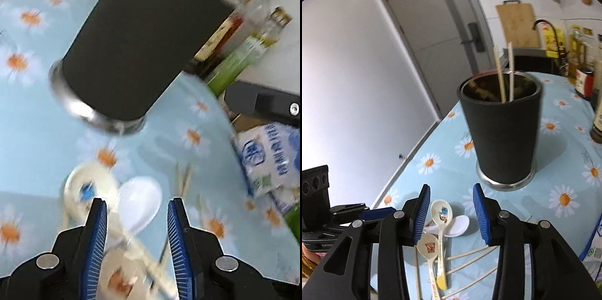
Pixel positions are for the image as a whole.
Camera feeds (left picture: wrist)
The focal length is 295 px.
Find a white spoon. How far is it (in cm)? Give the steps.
Position in the image: (140, 205)
Opposite edges: (118, 205), (160, 205)
Span in the image = 160 - 118 = 42 px
Actual span ~ 3.1 cm
Depth = focal length * actual span / span in the image = 295 * 3.1 / 42 = 21.8 cm
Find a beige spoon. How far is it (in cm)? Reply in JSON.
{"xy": [121, 280], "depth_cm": 18.3}
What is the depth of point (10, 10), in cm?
33.2
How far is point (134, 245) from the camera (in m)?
0.193
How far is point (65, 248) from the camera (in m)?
0.089
